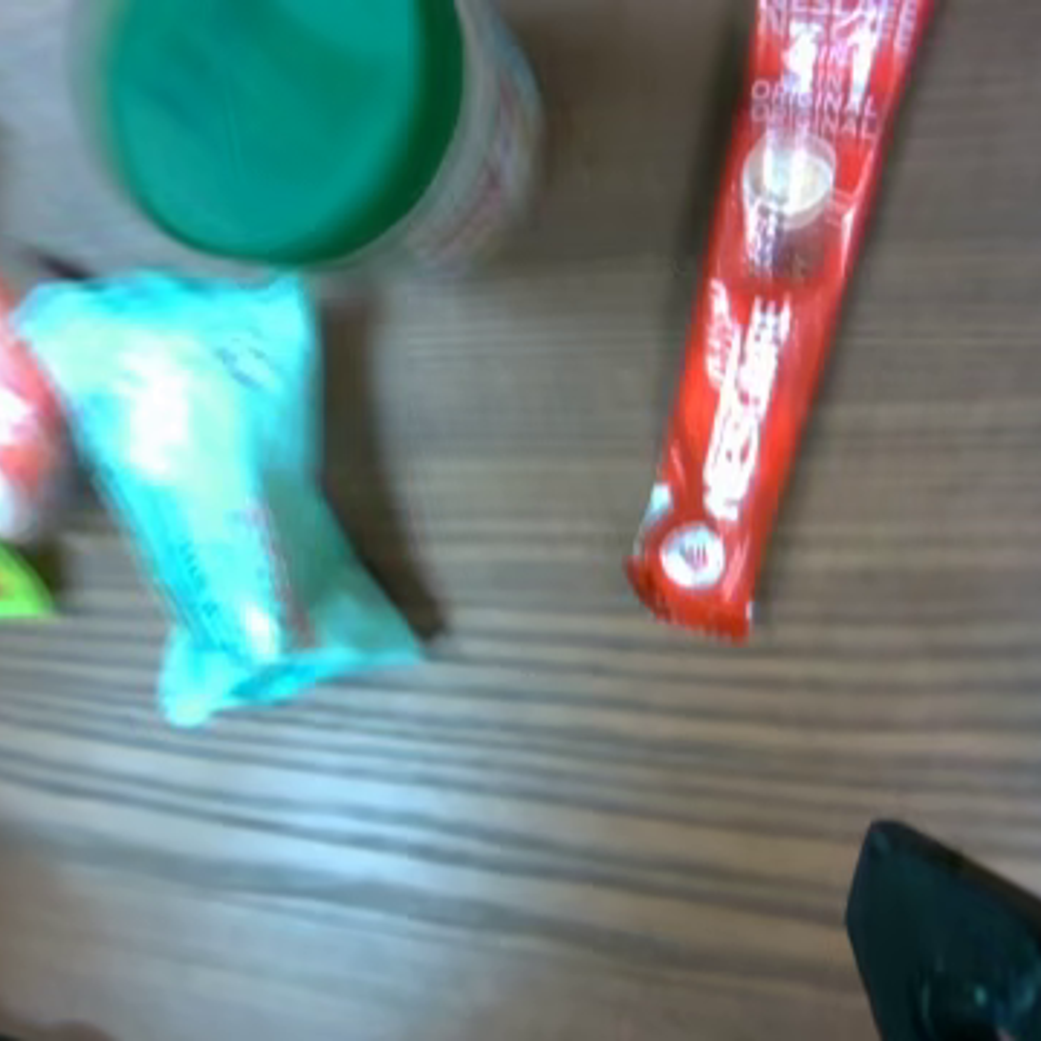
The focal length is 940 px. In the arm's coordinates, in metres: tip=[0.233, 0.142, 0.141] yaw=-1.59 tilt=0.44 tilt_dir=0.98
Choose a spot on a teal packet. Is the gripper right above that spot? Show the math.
Teal packet: pixel (180, 360)
Where the gripper would land: (625, 548)
Offset right in the image ≈ -0.102 m
Offset up in the image ≈ 0.046 m
Image right, in the arm's axes = (cos(yaw), sin(yaw)) = (cos(-1.59), sin(-1.59)) = (-0.019, -1.000)
Image up, in the arm's axes = (-sin(yaw), cos(yaw)) = (1.000, -0.019)
Move = offset right × image right + offset up × image up = -0.102 × (-0.019, -1.000) + 0.046 × (1.000, -0.019) = (0.048, 0.101) m
Target = tip + move = (0.233, 0.142) + (0.048, 0.101) = (0.281, 0.243) m
Distance to move = √(0.048² + 0.101²) = 0.112 m
Lined up (within 0.02 m)? 0.112 ≥ 0.02, so no
